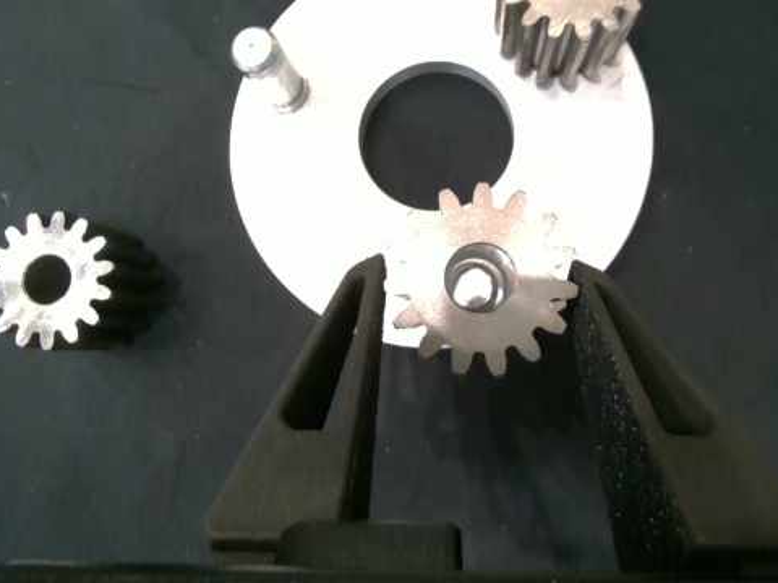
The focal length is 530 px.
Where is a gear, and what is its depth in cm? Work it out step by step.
Position in the image: (482, 264)
Endpoints: (417, 238), (563, 331)
Apparent size = √((563 - 417)² + (331 - 238)²) = 173 px
Physical size ≈ 3.6 cm
Distance = focal length · physical size / apparent size = 530 · 3.6 / 173 = 11.0 cm
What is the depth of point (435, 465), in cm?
17.0
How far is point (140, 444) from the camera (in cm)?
17.5
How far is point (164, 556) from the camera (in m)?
0.171
